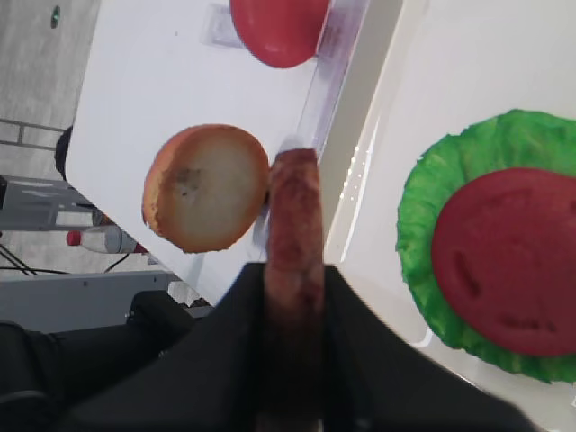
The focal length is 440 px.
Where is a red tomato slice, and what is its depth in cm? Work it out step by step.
Position in the image: (505, 240)
Endpoints: (503, 171), (503, 346)
Span in the image = 346 − 171 = 175 px
Actual span ≈ 7.9 cm
Distance from the camera = focal length × actual span / span in the image = 440 × 7.9 / 175 = 19.9 cm
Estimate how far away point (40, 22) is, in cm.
349.0
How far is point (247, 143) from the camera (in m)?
0.317
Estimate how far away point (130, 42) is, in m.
0.542
